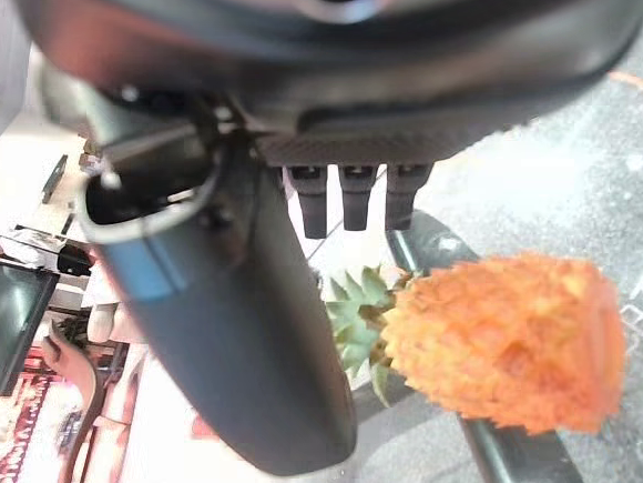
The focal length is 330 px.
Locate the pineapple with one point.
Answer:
[508, 339]

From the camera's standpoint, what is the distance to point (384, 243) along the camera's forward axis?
13.00 inches

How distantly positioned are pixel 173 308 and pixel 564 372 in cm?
12.7

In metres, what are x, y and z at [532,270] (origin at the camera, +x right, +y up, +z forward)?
(0.085, -0.012, 0.132)

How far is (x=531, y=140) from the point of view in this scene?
0.23 meters

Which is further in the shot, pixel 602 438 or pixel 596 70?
pixel 602 438

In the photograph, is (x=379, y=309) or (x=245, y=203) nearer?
(x=245, y=203)

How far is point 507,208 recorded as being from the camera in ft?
0.77

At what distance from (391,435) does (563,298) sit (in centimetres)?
20.1

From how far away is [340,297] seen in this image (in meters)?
0.23

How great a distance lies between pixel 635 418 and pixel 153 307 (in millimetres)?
213

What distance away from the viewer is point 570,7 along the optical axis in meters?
0.04

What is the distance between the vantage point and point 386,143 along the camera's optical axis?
0.211 ft

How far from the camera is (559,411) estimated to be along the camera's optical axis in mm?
113

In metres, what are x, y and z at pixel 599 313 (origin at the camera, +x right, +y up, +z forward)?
(0.100, -0.026, 0.117)

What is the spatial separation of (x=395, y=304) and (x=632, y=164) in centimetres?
14.9

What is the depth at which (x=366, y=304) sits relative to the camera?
20.5 cm
